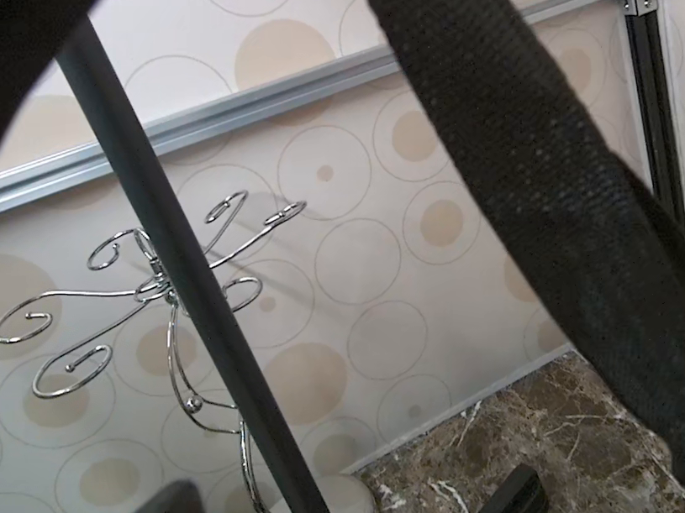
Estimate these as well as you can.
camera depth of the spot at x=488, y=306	29.7 inches
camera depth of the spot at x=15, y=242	25.1 inches
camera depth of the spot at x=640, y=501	20.6 inches
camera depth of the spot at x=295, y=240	26.9 inches
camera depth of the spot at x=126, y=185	13.5 inches
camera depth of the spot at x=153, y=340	27.4 inches
